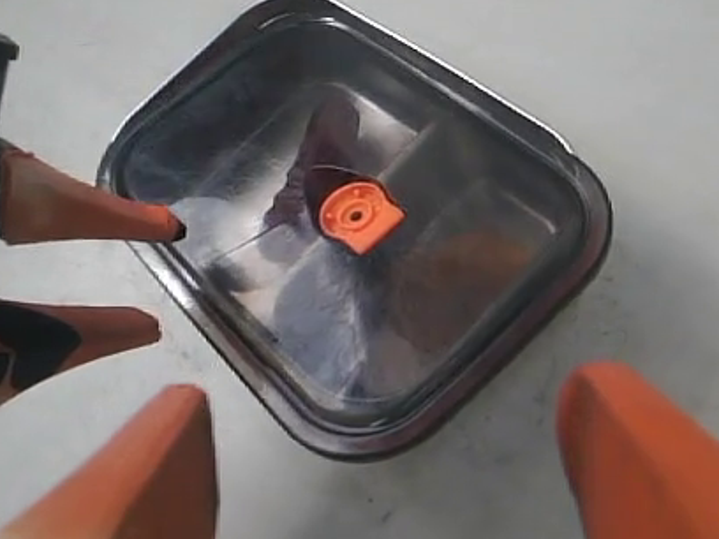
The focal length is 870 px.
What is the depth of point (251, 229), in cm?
46.6
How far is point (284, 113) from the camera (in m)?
0.50
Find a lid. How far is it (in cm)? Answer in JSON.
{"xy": [281, 127], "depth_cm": 50.0}
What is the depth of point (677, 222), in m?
0.41
